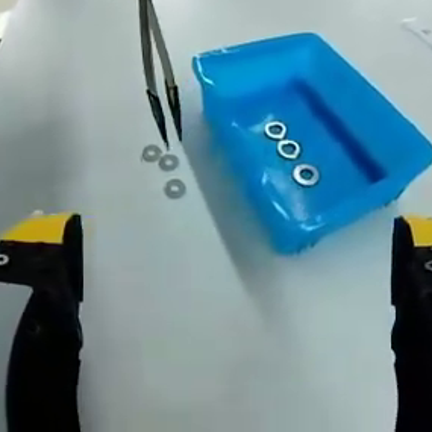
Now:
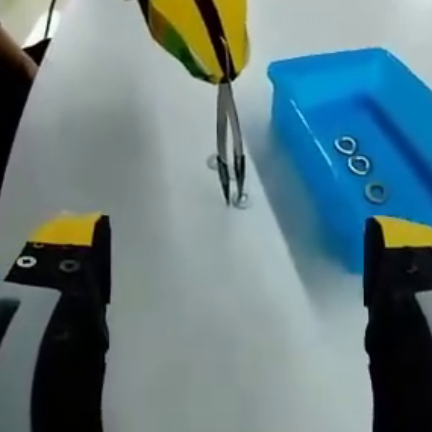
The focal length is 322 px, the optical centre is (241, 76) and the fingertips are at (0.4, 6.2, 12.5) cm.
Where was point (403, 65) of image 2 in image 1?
[333, 50]
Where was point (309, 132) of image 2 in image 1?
[239, 120]
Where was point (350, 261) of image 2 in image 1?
[279, 243]
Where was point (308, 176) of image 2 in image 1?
[238, 163]
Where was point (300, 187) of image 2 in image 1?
[230, 173]
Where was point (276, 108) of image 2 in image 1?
[206, 99]
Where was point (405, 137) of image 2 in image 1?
[337, 119]
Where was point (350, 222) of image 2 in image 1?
[279, 205]
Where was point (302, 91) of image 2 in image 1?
[231, 81]
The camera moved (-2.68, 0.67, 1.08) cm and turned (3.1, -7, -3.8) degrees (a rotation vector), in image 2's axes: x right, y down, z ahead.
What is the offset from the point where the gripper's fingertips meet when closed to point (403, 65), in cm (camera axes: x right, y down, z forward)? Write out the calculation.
Match in image 1: (333, 50)
Lens distortion: too large to triangulate
Estimated depth ≈ 25.6 cm
Right of the camera ≈ 14.3 cm
Down from the camera ≈ -0.9 cm
From the fingertips = (right, down, depth) − fingertips = (14.3, -0.9, 25.6) − (0.4, 6.2, 12.5) = (13.9, -7.1, 13.1) cm
Between the fingers? no
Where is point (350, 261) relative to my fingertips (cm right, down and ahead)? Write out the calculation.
Match in image 1: (279, 243)
Lens distortion: too large to triangulate
Estimated depth ≈ 16.0 cm
Right of the camera ≈ 6.5 cm
Down from the camera ≈ 11.0 cm
From the fingertips = (right, down, depth) − fingertips = (6.5, 11.0, 16.0) − (0.4, 6.2, 12.5) = (6.1, 4.8, 3.5) cm
Between the fingers? no
